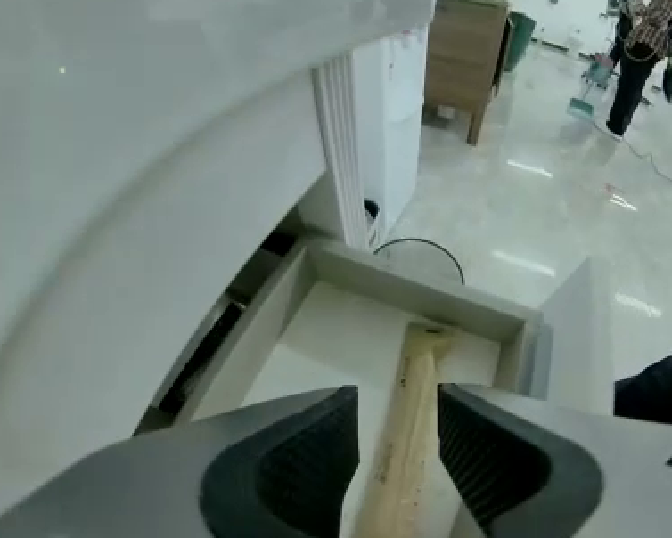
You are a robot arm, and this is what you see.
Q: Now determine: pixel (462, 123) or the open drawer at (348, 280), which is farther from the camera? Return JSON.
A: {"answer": "pixel (462, 123)"}
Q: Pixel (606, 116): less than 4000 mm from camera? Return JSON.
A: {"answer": true}
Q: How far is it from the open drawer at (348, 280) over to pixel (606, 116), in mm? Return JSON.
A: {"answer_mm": 3141}
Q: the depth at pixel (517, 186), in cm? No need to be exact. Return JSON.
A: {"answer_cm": 108}
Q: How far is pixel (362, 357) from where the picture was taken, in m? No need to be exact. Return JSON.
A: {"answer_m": 0.24}
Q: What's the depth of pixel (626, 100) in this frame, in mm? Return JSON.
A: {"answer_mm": 1088}
